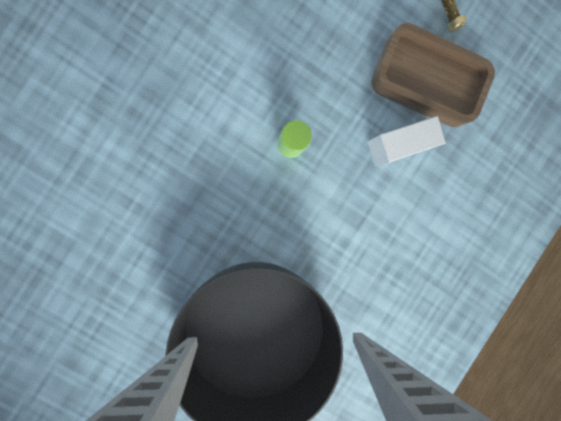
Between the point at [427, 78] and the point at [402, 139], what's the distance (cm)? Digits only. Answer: 6.1
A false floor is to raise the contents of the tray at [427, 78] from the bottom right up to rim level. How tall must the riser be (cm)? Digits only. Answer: 0.8
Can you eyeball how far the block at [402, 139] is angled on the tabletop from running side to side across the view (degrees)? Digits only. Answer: 18
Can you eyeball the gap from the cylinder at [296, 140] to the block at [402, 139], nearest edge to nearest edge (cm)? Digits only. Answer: 5.0
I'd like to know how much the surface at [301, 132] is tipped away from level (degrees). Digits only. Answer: 0
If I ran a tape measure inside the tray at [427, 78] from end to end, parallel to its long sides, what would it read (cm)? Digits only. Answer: 7.3
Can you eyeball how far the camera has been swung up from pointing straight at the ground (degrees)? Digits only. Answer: 6
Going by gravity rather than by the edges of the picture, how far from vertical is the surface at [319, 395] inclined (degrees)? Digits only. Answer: 3
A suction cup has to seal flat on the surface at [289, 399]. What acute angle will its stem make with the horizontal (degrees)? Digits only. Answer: 7
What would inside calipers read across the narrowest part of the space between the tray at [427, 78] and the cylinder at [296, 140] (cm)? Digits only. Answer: 6.7
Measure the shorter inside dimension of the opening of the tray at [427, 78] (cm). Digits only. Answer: 3.9
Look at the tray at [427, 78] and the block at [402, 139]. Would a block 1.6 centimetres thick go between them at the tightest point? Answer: No
